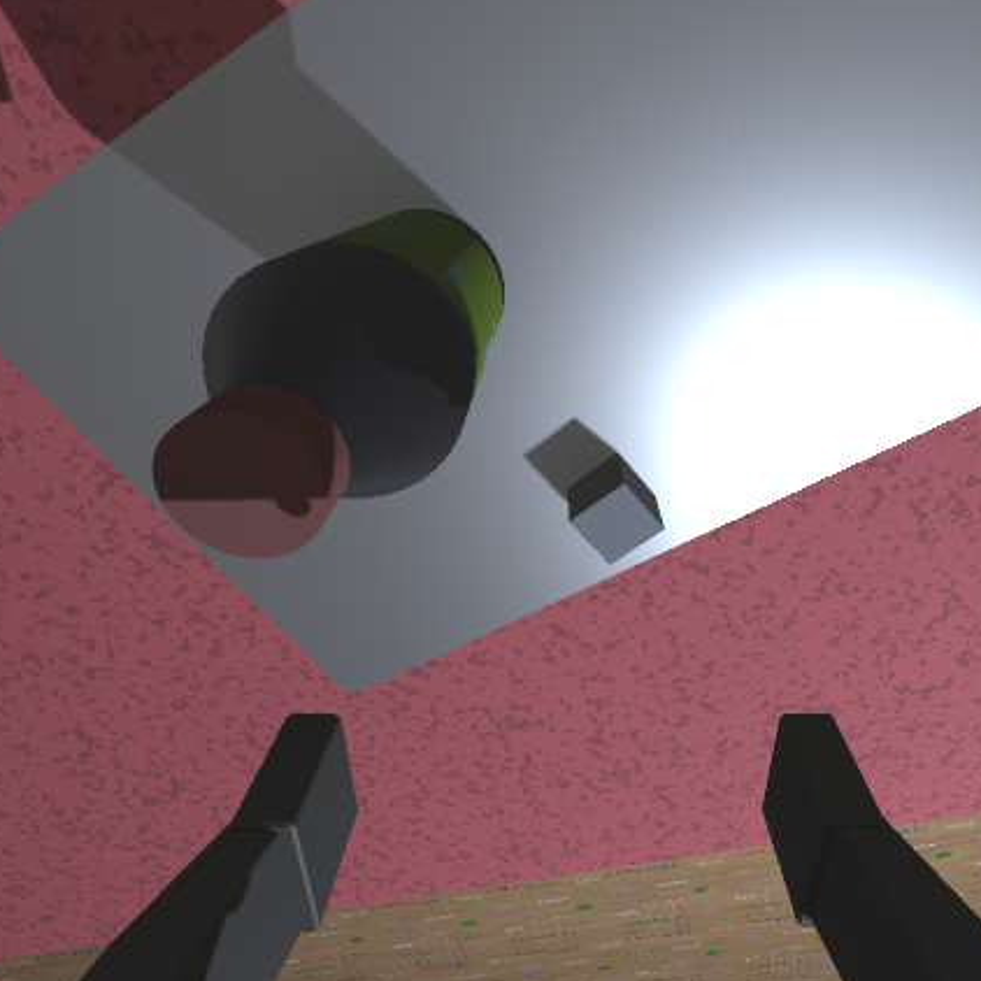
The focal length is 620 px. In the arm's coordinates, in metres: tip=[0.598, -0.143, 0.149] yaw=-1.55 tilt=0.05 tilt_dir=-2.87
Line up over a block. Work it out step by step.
Block: at (614, 510)
Going straight down, the gripper lands at: (560, 401)
Gap right in the image ≈ 0.024 m
Gap up in the image ≈ -0.041 m
Image right, in the arm's axes = (cos(yaw), sin(yaw)) = (cos(-1.55), sin(-1.55)) = (0.021, -1.000)
Image up, in the arm's axes = (-sin(yaw), cos(yaw)) = (1.000, 0.021)
Move = gap right × image right + gap up × image up = 0.024 × (0.021, -1.000) + (-0.041) × (1.000, 0.021) = (-0.040, -0.025) m
Target = tip + move = (0.598, -0.143) + (-0.040, -0.025) = (0.558, -0.168) m
Distance to move = √((-0.040)² + (-0.025)²) = 0.047 m
Lined up already (within 0.02 m)? 0.047 ≥ 0.02, so no
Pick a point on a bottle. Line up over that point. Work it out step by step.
Bottle: at (345, 366)
Going straight down, the gripper lands at: (560, 401)
Gap right in the image ≈ -0.046 m
Gap up in the image ≈ 0.064 m
Image right, in the arm's axes = (cos(yaw), sin(yaw)) = (cos(-1.55), sin(-1.55)) = (0.021, -1.000)
Image up, in the arm's axes = (-sin(yaw), cos(yaw)) = (1.000, 0.021)
Move = gap right × image right + gap up × image up = -0.046 × (0.021, -1.000) + 0.064 × (1.000, 0.021) = (0.063, 0.047) m
Target = tip + move = (0.598, -0.143) + (0.063, 0.047) = (0.661, -0.096) m
Distance to move = √(0.063² + 0.047²) = 0.079 m
Lined up already (within 0.02 m)? 0.079 ≥ 0.02, so no
